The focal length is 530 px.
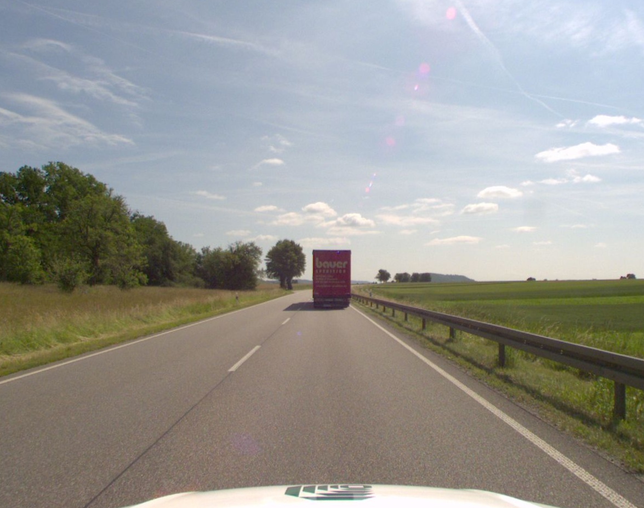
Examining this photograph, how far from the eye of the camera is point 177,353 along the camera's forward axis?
1224 cm

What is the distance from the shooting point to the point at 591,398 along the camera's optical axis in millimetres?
6418

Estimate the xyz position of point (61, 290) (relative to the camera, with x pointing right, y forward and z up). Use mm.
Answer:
(-20771, 42208, -2979)

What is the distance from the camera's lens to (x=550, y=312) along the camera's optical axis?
49.7 m

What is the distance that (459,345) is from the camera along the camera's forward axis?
12573 millimetres

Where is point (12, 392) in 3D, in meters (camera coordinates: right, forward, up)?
(-4.70, 7.97, -2.09)

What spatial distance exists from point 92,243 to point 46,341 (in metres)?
46.9

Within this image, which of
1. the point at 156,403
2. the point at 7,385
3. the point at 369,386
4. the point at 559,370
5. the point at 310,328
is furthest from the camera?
the point at 310,328

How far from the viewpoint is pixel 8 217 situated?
230 ft

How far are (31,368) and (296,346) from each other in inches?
232

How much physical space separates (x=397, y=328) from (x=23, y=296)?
83.0 ft

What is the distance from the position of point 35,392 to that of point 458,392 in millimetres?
6207

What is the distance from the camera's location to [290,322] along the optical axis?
74.1ft

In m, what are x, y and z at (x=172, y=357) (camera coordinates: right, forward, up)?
(-3.26, 11.51, -2.26)

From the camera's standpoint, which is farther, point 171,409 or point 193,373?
point 193,373

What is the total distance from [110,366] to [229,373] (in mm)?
2878

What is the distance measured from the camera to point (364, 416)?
6114 millimetres

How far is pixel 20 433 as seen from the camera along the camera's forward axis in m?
5.60

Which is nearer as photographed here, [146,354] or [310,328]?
[146,354]

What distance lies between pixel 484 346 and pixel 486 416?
7292 mm

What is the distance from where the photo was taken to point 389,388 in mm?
7742

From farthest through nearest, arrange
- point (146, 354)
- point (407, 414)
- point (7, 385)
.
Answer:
point (146, 354) → point (7, 385) → point (407, 414)

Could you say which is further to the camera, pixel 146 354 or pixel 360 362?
pixel 146 354
